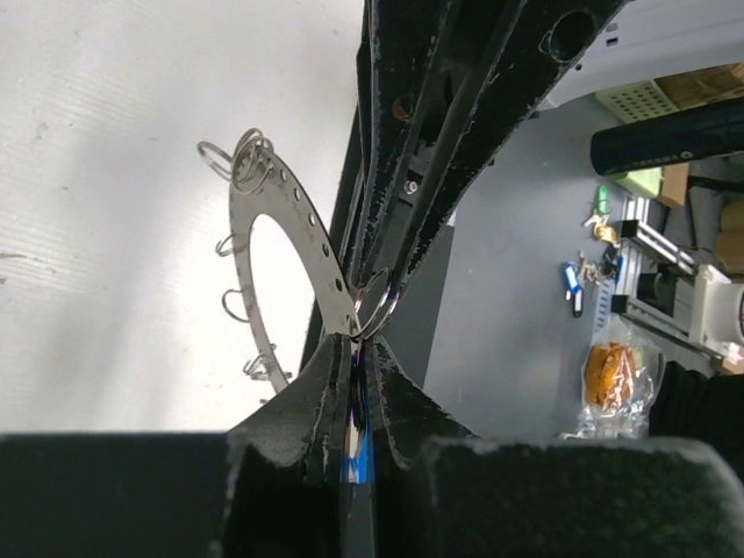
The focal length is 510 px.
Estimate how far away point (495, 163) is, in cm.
62.1
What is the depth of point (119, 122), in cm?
36.5
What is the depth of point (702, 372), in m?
1.056
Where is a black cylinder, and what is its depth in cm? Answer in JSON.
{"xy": [729, 127], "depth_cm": 62.1}
